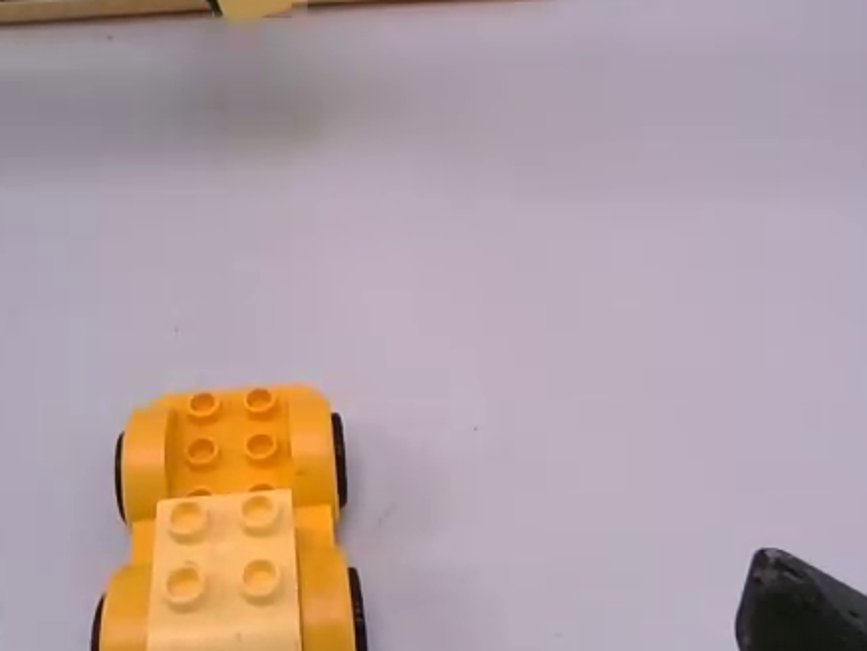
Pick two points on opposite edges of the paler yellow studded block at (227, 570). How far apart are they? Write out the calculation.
Actual size ≈ 5.4 cm
Edge pixels: (109, 582), (346, 559)
Apparent size = √((346 − 109)² + (582 − 559)²) = 238 px
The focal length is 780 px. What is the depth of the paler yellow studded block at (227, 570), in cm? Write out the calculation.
Distance from the camera = focal length × actual size / apparent size = 780 × 5.4 / 238 = 17.7 cm
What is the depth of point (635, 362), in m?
0.27
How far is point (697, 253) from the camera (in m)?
0.31
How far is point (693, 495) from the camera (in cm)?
22.9
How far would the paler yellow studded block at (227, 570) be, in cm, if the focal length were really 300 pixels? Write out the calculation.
Distance from the camera = focal length × actual size / apparent size = 300 × 5.4 / 238 = 6.8 cm
